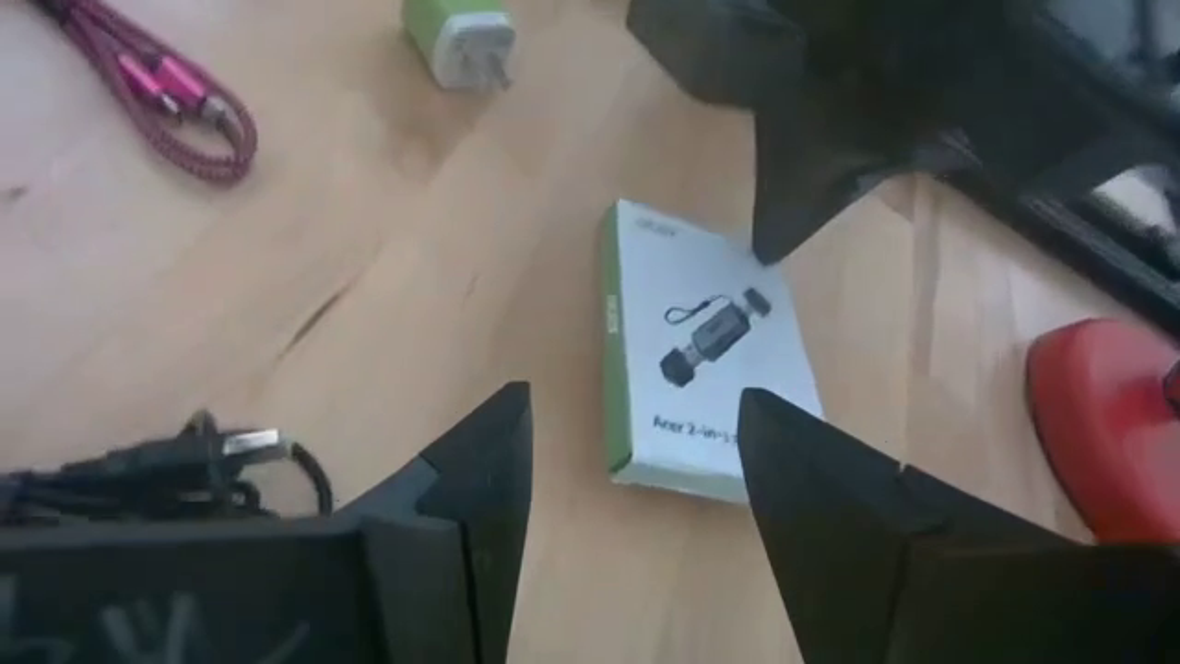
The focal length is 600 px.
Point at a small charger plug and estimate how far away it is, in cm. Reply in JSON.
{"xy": [461, 30], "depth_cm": 23.3}
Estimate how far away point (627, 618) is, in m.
0.19
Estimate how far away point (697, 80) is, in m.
0.17
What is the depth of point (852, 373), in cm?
27.8
